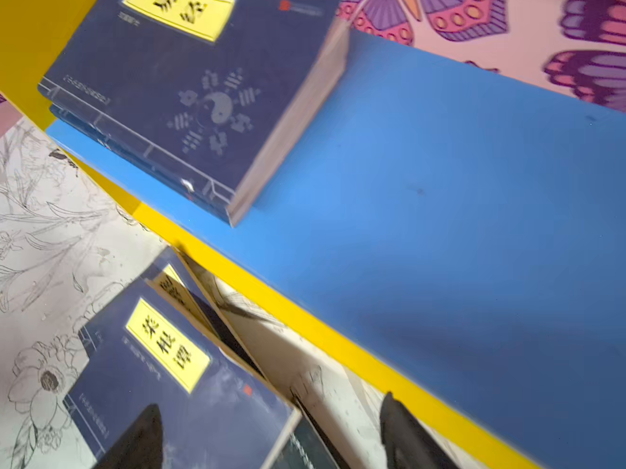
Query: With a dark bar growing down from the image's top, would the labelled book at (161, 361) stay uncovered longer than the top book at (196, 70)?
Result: yes
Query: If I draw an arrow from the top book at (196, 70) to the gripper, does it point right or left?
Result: right
